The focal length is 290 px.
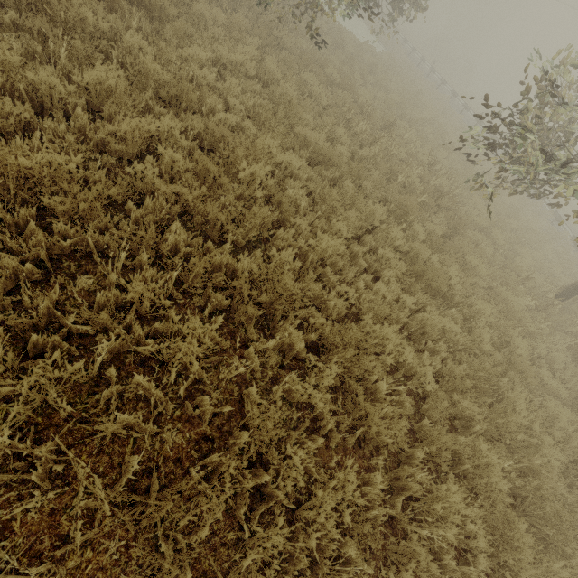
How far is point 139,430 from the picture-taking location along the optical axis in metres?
2.52

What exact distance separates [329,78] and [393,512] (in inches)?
483

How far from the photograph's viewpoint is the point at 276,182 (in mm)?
5363

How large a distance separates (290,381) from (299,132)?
18.3 ft

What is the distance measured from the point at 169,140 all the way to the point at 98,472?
4327 millimetres

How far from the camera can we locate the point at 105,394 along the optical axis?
8.07 ft

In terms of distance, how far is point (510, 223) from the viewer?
12.9m

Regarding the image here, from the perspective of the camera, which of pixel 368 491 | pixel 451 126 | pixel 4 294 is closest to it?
pixel 4 294

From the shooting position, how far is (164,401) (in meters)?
2.75

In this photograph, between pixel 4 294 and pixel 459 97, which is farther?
pixel 459 97

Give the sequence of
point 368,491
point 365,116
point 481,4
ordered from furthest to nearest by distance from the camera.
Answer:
point 481,4
point 365,116
point 368,491

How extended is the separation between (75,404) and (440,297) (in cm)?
666

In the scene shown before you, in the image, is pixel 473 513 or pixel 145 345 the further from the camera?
pixel 473 513

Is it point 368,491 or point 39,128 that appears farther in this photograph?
point 39,128

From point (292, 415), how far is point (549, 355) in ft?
24.0

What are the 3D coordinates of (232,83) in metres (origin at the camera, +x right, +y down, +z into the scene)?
(-1.24, -4.50, 6.34)

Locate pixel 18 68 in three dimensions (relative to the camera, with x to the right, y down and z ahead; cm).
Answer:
(-334, -272, 357)

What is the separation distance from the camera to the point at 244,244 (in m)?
4.28

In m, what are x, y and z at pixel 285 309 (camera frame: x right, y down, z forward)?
(-0.04, 0.27, 3.89)

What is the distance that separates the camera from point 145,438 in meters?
2.32

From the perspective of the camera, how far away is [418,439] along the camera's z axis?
4109 millimetres

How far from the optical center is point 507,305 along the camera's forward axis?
7.14m
